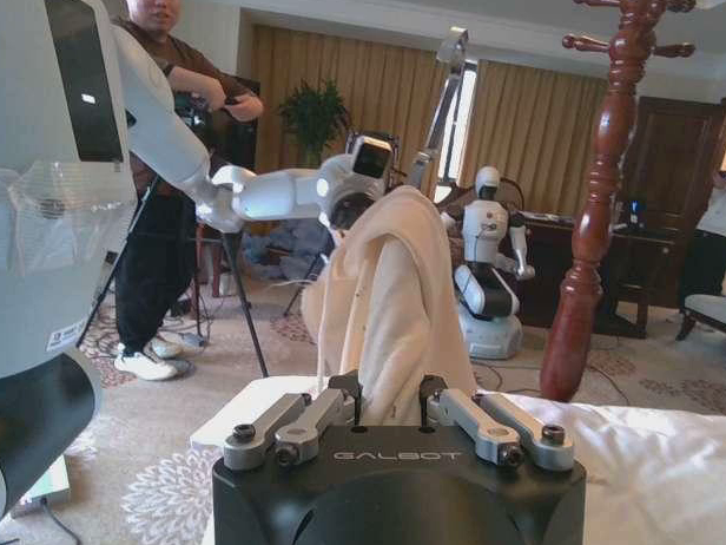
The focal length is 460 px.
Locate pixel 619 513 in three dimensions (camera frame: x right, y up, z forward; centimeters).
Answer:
(35.4, -33.3, 62.9)

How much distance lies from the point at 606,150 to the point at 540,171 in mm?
4684

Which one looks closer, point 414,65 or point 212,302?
point 212,302

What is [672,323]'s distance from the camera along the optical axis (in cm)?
416.6

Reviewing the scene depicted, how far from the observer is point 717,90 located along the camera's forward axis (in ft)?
14.876

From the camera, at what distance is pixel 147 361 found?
202.3cm

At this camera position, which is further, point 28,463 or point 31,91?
point 28,463

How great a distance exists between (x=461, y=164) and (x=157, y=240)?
4.121 metres

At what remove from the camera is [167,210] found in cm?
181.7

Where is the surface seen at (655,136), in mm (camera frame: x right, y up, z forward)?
(2877, 1339, 4534)

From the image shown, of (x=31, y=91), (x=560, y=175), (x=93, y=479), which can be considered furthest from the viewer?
(x=560, y=175)

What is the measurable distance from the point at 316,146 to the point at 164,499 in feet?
12.347

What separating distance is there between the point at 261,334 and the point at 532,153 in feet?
13.158

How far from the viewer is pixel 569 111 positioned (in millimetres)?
5182

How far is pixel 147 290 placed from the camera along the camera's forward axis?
1.917m

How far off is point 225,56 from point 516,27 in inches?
106.69

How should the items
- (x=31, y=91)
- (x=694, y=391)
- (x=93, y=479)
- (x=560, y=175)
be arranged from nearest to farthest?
(x=31, y=91)
(x=93, y=479)
(x=694, y=391)
(x=560, y=175)

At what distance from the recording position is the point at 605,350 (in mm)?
3206

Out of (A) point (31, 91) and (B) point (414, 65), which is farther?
(B) point (414, 65)

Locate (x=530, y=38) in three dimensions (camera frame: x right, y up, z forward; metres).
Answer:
(1.583, 2.208, 4.361)

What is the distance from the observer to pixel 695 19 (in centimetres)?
374.1

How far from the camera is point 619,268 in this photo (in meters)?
3.570

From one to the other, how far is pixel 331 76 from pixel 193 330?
334.4 cm
